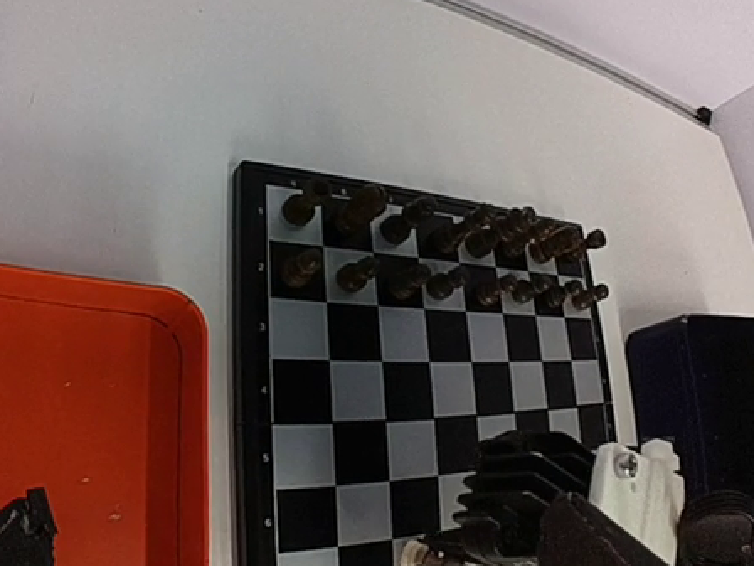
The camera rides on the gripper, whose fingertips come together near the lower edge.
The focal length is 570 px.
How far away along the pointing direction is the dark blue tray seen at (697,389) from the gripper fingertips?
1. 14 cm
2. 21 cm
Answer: 2
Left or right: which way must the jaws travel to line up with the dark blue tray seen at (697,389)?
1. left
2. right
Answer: 2
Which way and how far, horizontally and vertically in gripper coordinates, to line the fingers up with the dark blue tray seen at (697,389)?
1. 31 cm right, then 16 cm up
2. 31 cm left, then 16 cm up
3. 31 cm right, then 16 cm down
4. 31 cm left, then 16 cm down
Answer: 3
